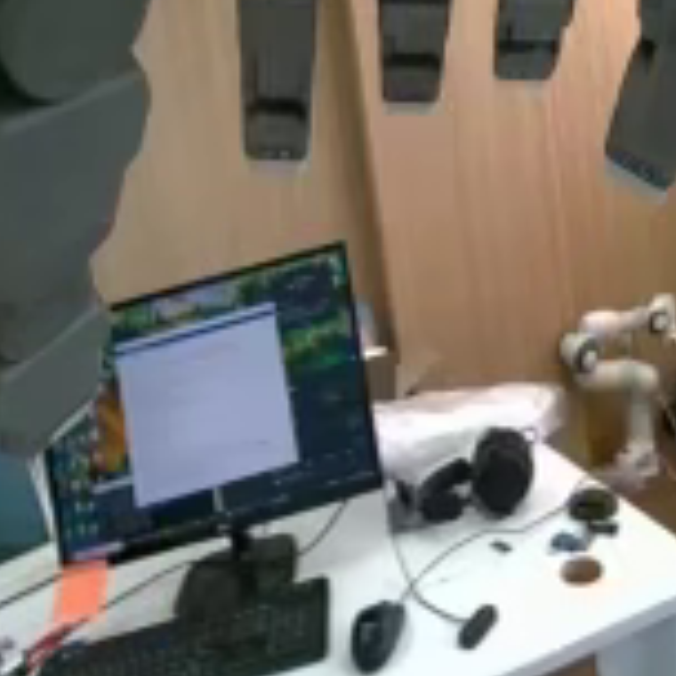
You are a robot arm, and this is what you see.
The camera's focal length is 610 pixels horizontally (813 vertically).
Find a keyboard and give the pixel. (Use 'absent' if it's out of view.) x=175, y=669
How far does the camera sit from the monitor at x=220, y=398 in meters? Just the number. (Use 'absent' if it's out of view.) 1.048
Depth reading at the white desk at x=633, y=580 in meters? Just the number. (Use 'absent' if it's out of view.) 0.805
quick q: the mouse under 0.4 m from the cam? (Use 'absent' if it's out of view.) no
